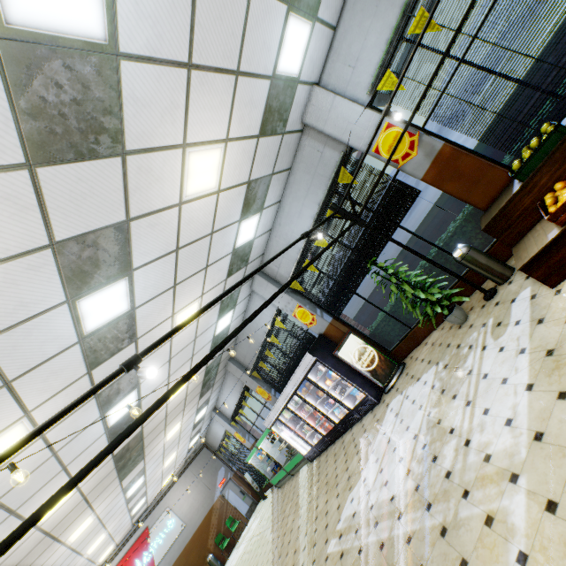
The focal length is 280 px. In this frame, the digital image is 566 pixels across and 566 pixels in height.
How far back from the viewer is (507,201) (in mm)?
4273

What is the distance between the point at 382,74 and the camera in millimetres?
5289

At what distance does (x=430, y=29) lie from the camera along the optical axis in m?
4.45

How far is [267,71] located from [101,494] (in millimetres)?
11577

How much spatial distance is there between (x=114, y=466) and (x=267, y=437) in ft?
23.7

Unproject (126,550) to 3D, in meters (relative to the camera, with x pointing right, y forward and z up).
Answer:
(-7.92, 14.27, -13.49)

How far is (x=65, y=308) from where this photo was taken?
3650 millimetres

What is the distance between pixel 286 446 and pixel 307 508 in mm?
5512

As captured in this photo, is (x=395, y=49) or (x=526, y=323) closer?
(x=526, y=323)

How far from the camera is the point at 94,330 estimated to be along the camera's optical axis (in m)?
4.31

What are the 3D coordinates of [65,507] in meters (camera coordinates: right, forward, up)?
(-5.27, 6.87, -5.44)

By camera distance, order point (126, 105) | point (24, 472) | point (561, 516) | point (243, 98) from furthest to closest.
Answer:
point (24, 472)
point (243, 98)
point (126, 105)
point (561, 516)

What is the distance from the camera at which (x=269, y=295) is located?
9047 mm

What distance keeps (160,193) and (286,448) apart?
1297cm

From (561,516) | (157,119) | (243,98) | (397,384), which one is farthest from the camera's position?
(397,384)

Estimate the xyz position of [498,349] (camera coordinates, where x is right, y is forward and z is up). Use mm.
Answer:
(3053, 4012, -947)

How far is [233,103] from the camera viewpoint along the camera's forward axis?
4.12m

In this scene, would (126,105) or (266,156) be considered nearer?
(126,105)

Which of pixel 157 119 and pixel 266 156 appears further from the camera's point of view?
pixel 266 156

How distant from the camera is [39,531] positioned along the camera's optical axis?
6.43 m

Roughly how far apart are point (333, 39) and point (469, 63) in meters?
2.44

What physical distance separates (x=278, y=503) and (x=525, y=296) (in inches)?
488

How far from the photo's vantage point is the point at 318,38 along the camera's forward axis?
4.98 metres
